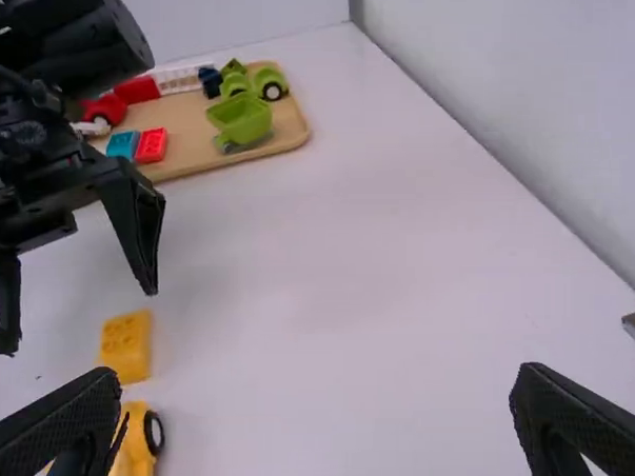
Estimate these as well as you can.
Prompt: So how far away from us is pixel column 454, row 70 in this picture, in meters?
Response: Close to 0.541 meters.

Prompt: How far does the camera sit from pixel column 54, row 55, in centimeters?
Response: It's about 26.7 centimeters away.

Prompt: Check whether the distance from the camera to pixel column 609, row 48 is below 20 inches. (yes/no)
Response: Yes.

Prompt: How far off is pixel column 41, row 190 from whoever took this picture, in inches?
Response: Roughly 9.8 inches from the viewpoint.

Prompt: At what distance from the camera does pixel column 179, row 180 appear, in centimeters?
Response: Estimated at 49.2 centimeters.

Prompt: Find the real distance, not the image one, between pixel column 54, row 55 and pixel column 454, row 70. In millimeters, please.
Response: It comes to 458 millimeters.

